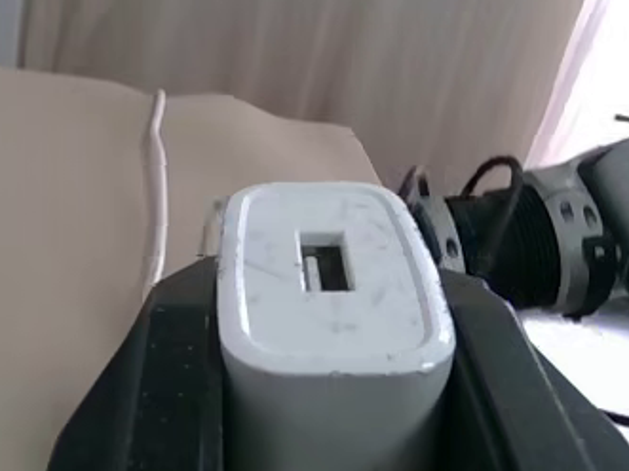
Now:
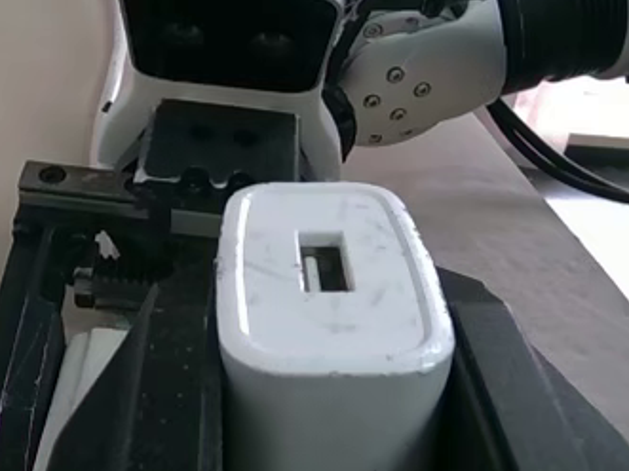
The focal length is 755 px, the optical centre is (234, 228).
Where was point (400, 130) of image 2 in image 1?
hidden
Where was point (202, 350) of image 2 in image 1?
on the gripper
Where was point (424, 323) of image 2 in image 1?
on the gripper
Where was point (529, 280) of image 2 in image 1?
hidden
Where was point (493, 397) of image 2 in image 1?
on the gripper
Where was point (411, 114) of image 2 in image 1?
hidden
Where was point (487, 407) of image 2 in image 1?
on the gripper
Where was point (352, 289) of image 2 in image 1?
on the gripper
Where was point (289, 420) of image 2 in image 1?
on the gripper
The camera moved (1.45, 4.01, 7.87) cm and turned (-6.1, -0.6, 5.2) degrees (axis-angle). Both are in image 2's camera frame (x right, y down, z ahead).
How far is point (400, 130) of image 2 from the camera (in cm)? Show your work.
In image 1: hidden, so can't triangulate
Depth by eye ≈ 26.3 cm
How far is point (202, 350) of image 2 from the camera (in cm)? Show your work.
In image 1: it moves with the camera, so can't triangulate
Depth by eye ≈ 7.4 cm
